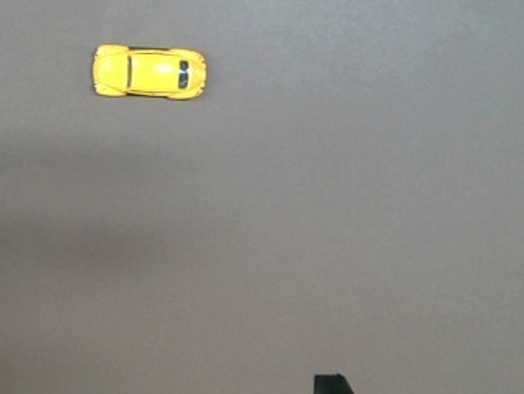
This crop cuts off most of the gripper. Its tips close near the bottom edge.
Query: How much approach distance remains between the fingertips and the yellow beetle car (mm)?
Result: 387 mm.
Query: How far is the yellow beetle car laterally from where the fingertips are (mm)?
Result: 34 mm to the left.
